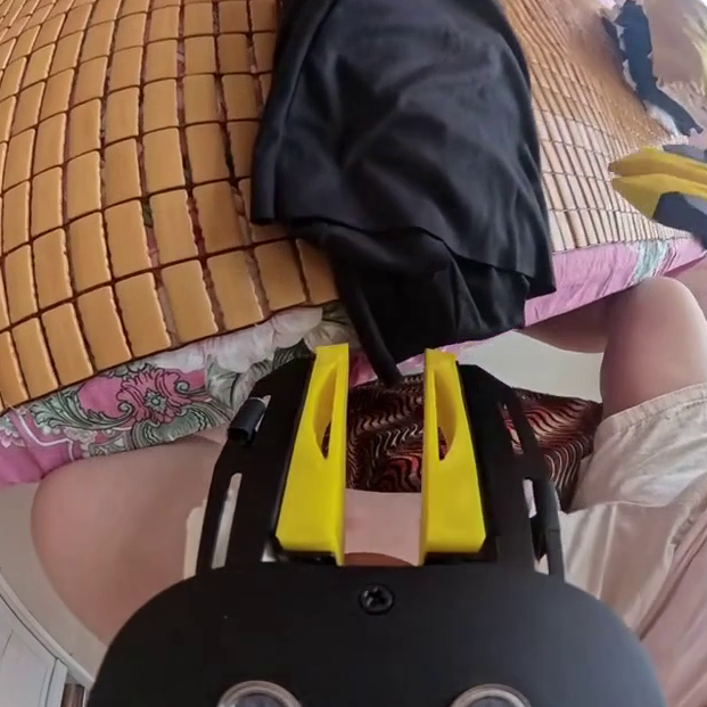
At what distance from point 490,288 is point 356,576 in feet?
0.872

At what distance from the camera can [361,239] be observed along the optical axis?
0.224 meters

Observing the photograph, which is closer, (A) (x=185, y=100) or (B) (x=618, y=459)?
(A) (x=185, y=100)

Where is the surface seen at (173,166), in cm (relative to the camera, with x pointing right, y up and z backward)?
(-13.8, 13.6, -19.5)

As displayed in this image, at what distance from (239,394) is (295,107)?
0.230 m

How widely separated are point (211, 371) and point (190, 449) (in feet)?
0.301

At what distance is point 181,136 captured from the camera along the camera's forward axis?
0.194 meters

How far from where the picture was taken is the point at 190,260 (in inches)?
8.15

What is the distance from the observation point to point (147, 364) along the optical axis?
21.0 cm

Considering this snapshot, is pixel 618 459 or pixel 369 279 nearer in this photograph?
pixel 369 279

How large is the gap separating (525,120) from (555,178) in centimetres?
14.2

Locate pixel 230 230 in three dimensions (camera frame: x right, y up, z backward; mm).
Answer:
(-91, 88, -214)

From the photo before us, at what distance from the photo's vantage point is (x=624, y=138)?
1.484ft

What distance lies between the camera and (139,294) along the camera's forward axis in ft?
0.638

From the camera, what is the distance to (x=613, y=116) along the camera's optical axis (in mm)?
439

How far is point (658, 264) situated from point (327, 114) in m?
0.837

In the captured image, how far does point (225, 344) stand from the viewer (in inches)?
8.96

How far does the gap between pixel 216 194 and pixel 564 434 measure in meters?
0.549

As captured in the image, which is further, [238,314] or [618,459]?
[618,459]

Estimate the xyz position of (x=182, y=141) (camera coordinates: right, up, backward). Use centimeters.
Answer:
(-13.6, 15.9, -19.5)

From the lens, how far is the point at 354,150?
211 mm
